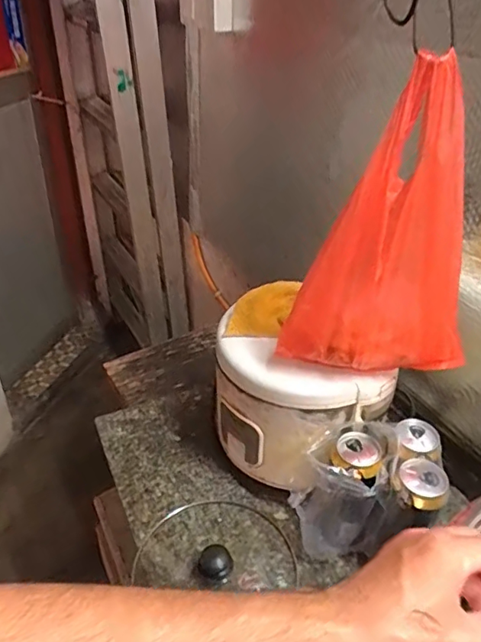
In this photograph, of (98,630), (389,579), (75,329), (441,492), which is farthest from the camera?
(75,329)

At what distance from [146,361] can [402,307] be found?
0.767 meters

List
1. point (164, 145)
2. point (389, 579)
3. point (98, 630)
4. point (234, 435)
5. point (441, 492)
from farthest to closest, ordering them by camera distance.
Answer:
point (164, 145) → point (234, 435) → point (441, 492) → point (389, 579) → point (98, 630)

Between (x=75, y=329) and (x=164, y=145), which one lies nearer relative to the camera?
(x=164, y=145)

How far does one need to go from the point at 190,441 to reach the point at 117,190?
1360mm

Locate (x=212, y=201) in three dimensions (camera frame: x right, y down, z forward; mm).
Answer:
(-89, -381, 1641)

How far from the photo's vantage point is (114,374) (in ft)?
3.945

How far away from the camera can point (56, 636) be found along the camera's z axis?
0.899 ft

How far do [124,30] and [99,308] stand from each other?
1.284 m

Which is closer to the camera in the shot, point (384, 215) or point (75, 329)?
point (384, 215)

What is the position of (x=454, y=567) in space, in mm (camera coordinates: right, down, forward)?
(133, 153, 319)

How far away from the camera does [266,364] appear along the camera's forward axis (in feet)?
2.215

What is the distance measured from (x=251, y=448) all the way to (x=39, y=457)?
1.353 meters

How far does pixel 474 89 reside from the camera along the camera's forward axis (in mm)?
694

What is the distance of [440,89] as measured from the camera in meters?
0.462

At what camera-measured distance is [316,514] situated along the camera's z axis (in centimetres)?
69.5

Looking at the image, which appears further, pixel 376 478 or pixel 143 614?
pixel 376 478

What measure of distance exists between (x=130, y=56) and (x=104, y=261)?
0.954m

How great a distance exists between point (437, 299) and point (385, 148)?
0.597 ft

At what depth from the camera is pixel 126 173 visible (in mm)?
1664

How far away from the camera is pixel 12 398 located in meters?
2.032

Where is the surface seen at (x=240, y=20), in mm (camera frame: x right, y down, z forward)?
(-1, -672, 1152)

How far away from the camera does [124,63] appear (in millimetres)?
1400
